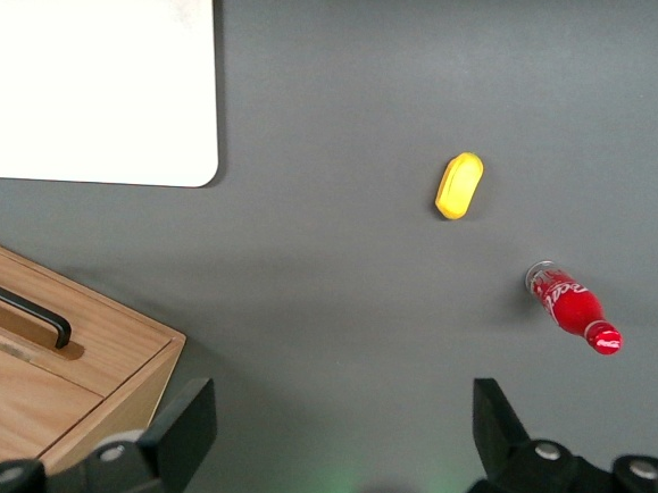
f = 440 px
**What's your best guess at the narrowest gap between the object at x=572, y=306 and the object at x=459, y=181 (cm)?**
12.6 cm

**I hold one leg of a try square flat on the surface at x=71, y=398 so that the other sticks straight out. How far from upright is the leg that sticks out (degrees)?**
88°

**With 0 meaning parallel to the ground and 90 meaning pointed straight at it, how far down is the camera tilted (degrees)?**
74°

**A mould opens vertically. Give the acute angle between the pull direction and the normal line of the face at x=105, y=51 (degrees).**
0°

